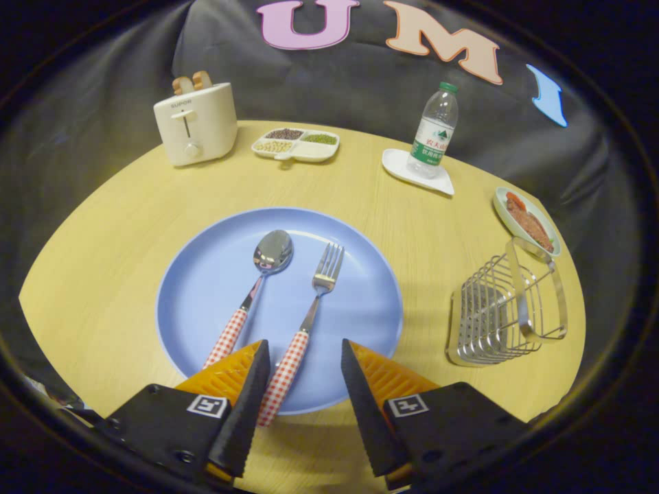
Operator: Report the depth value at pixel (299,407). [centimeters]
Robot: 11.5 cm
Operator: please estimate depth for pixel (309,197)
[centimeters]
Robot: 30.3 cm
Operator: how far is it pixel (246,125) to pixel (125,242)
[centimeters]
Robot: 48.3 cm
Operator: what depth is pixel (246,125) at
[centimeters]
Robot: 50.6 cm
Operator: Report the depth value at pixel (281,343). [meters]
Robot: 0.165 m
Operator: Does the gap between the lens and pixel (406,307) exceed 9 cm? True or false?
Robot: True
